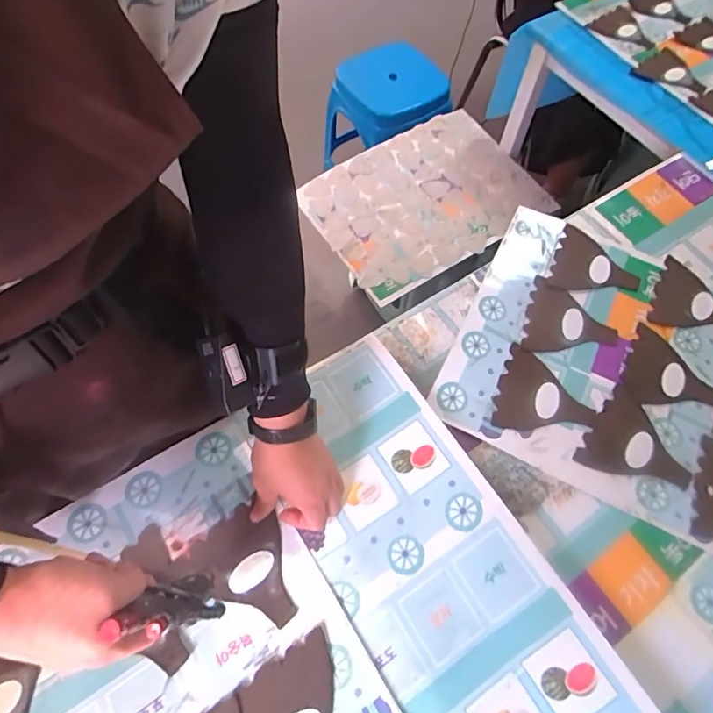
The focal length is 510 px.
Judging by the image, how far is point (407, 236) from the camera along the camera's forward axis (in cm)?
118.1

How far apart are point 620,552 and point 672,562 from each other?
0.185 ft

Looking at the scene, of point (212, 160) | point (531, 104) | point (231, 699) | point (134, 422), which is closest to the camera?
point (212, 160)

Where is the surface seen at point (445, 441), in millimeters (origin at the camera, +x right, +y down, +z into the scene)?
(106, 100, 607)

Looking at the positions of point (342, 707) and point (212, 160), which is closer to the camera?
point (212, 160)

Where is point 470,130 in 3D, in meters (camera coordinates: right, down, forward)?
(0.316, -0.626, 1.378)

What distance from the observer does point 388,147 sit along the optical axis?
1329 mm

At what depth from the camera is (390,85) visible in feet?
4.93

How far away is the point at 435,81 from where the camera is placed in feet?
5.02

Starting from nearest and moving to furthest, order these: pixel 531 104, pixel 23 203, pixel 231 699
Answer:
1. pixel 23 203
2. pixel 231 699
3. pixel 531 104

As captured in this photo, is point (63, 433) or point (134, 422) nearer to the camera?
point (63, 433)

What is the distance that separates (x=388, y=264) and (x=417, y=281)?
0.07 m

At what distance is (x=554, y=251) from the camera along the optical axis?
78.4cm

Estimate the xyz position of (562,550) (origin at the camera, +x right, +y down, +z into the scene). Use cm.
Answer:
(22.6, 21.1, 56.5)

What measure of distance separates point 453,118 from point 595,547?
3.945ft

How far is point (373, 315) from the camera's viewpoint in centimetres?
162.6

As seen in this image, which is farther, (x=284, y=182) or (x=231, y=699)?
(x=231, y=699)

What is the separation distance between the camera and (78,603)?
0.35 m

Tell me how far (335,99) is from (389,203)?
52.5 centimetres

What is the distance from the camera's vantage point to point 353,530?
1.881ft

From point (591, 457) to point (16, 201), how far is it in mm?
622

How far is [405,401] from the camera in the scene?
63.7cm

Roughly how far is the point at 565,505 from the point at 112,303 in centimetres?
51.9
